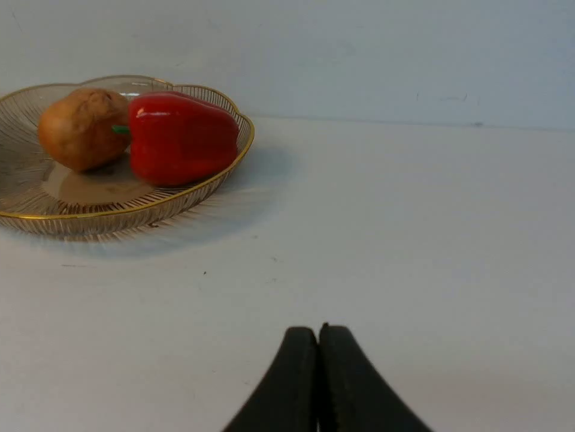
Estimate how far from the lens the spot at 541,410 is.
[1] 0.168 m [2] 0.275 m [3] 0.102 m [4] 0.451 m
[2]
Camera-to-spot at 215,338 range?
[1] 0.058 m [2] 0.179 m [3] 0.102 m [4] 0.312 m
[4]
how much further back is the spot at 31,52 compared to the spot at 322,232
[1] 0.075 m [2] 0.331 m [3] 0.158 m
[3]
What's the z-distance of the spot at 538,177 from the camera?
[1] 0.489 m [2] 2.169 m [3] 0.232 m [4] 1.030 m
[1]
